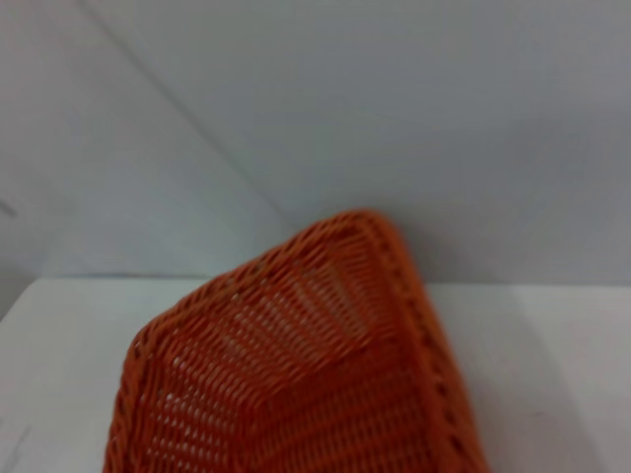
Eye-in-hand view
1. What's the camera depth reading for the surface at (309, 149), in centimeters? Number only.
33
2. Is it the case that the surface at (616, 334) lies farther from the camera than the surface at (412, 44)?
Yes
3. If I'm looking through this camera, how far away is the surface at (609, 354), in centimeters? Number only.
32
